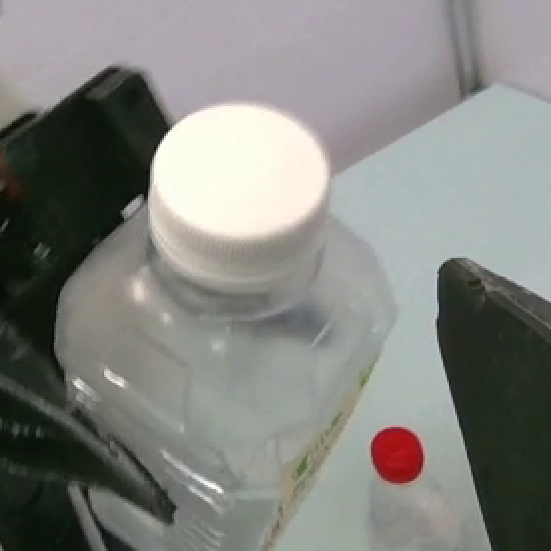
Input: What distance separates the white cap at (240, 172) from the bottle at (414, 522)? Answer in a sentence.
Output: Measured point to point, the white cap at (240, 172) and the bottle at (414, 522) are 401 millimetres apart.
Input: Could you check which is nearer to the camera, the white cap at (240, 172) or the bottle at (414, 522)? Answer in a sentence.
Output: The nearer to the camera, of the white cap at (240, 172) and the bottle at (414, 522), is the white cap.
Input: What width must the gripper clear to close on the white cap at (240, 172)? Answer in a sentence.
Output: The breadth of the white cap at (240, 172) is about 38 millimetres.
